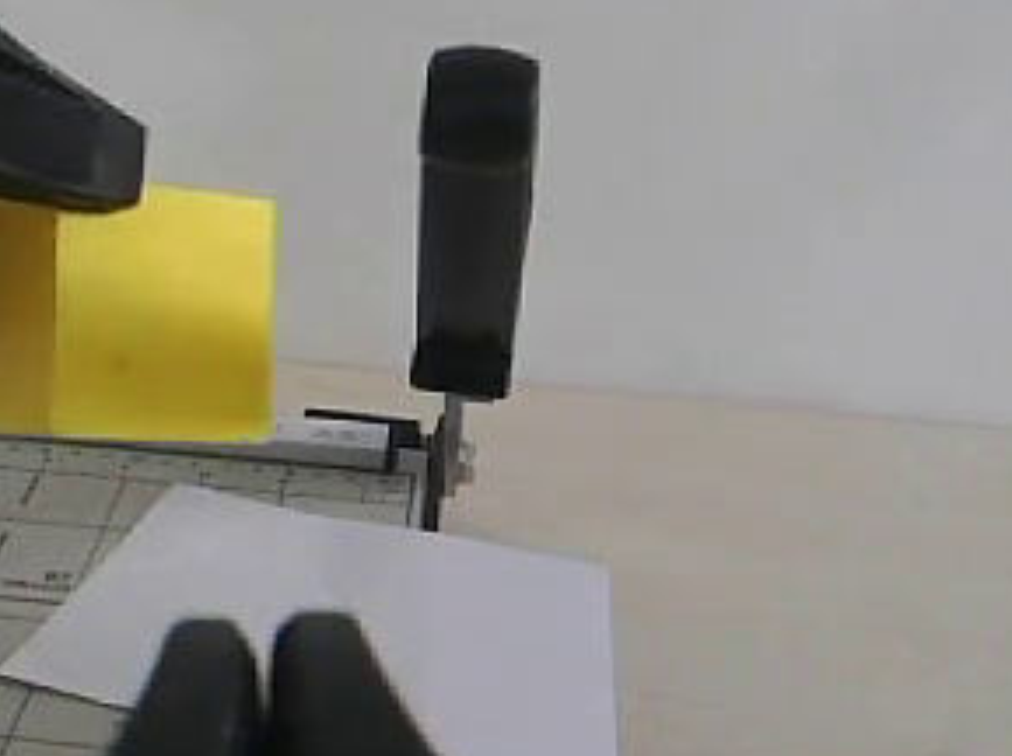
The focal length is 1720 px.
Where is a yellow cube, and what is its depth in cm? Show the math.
Location: (117, 323)
Opposite edges: (110, 215), (110, 439)
Span in pixels = 439 - 215 = 224 px
Actual span ≈ 4.6 cm
Depth = focal length · actual span / span in pixels = 1720 · 4.6 / 224 = 35.3 cm
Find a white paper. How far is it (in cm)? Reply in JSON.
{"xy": [491, 638], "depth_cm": 47.0}
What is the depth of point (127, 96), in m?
0.69
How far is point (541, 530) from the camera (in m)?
0.60
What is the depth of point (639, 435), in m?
0.67
